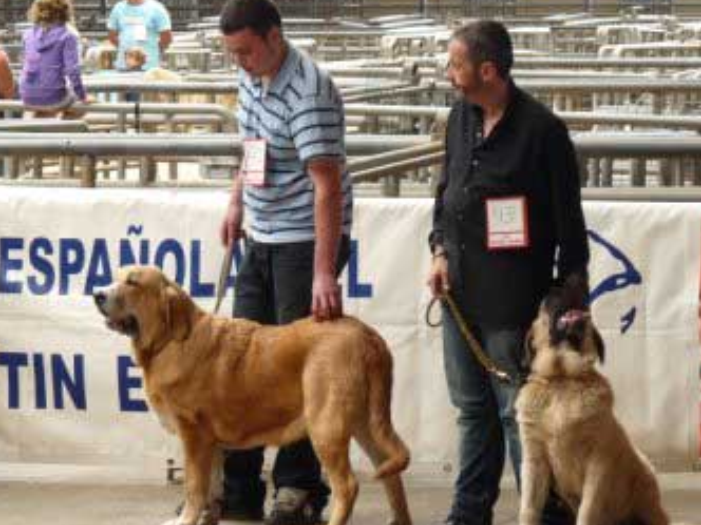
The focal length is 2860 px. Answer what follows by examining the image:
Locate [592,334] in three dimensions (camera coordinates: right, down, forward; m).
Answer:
(0.79, 0.24, 9.36)

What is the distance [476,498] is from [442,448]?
1.47 meters

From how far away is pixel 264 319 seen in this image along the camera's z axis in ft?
34.0

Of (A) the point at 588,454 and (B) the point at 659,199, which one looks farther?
(B) the point at 659,199

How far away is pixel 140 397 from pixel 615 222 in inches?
79.4

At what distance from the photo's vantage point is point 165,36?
25.1m

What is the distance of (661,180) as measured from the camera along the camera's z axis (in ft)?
44.8

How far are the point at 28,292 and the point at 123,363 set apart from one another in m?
0.48

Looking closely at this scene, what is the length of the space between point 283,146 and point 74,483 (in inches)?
84.4

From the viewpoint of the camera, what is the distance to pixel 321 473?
1055cm

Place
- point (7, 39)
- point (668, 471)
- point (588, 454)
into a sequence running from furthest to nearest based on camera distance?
1. point (7, 39)
2. point (668, 471)
3. point (588, 454)

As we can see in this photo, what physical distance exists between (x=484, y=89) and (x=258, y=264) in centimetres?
131

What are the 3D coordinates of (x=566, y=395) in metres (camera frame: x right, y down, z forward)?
(0.70, 0.43, 9.28)

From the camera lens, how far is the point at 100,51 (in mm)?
25448

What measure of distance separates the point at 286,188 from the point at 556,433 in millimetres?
1454

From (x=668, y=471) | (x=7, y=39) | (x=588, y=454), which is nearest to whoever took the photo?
(x=588, y=454)

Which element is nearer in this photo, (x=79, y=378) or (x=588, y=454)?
(x=588, y=454)

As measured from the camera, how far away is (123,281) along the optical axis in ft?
32.8

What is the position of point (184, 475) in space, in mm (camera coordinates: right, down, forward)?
(-610, 785, 10514)

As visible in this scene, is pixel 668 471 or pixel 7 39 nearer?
pixel 668 471

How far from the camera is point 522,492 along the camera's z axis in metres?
9.47

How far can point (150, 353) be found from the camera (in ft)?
33.0

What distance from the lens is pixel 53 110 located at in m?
15.9
